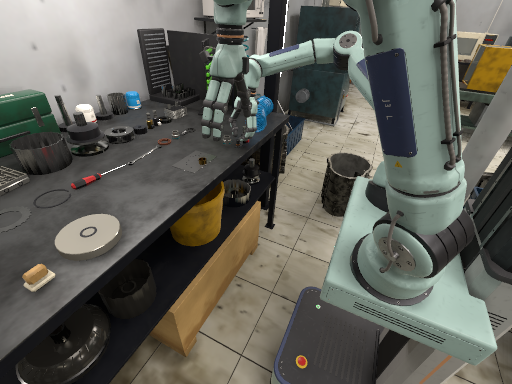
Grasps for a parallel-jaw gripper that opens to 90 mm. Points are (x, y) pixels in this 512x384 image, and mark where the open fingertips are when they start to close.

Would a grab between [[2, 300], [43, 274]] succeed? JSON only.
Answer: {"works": false, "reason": "finger_hits_object"}

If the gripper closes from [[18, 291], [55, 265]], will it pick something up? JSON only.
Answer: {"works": true}

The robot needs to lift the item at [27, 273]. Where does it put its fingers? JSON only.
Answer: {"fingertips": [[15, 294], [61, 266]]}

